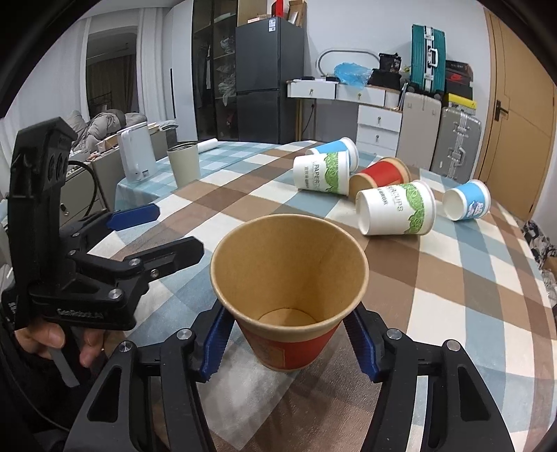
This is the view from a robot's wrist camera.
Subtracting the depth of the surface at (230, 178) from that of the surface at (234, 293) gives -12 in.
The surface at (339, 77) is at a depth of 54 in.
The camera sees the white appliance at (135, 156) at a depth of 25 in.
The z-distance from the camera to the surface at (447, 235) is 10 in.
